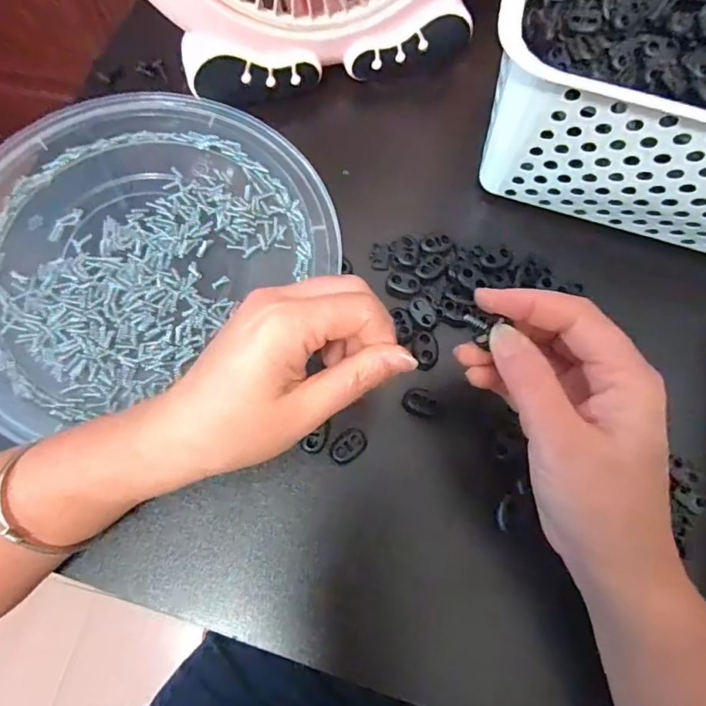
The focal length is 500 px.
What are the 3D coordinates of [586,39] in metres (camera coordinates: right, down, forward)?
(0.151, -0.204, 0.319)

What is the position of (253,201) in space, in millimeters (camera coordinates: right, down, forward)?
(-67, -101, 323)

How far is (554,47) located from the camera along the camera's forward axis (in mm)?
321

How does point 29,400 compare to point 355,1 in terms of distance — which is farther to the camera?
point 355,1

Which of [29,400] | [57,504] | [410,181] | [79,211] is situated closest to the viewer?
[57,504]

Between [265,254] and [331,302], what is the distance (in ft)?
0.42

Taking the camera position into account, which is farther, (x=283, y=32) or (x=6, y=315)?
(x=283, y=32)

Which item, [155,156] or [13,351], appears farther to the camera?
[155,156]

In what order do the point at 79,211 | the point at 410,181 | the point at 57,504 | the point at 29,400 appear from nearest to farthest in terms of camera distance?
the point at 57,504
the point at 29,400
the point at 79,211
the point at 410,181

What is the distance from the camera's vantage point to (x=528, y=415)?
20.7 centimetres

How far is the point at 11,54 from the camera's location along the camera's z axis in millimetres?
988

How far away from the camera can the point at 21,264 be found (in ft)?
0.98

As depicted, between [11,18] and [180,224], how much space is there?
3.329ft

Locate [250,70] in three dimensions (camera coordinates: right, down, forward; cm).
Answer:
(-7.0, -19.3, 32.7)

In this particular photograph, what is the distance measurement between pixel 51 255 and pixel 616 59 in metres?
0.38

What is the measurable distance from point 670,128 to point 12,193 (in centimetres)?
38.1

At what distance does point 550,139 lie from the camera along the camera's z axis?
26.9 cm

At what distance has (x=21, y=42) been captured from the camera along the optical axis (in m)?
0.97

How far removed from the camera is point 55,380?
0.28 meters

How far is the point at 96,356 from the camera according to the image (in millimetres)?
286

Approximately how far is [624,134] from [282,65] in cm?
22.1

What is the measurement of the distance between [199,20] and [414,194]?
0.21 m

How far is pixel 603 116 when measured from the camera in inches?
9.59
